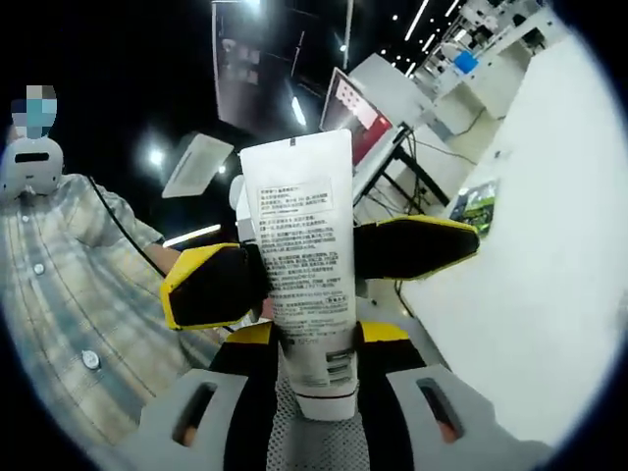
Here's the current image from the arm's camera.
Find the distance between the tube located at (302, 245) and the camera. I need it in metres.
0.091 m
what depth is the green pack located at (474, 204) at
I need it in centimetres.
29.6 cm
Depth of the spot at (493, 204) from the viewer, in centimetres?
24.6 cm
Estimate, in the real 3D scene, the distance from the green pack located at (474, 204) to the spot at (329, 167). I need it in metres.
0.350 m
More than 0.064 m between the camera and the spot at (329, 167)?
yes
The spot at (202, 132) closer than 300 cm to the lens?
yes
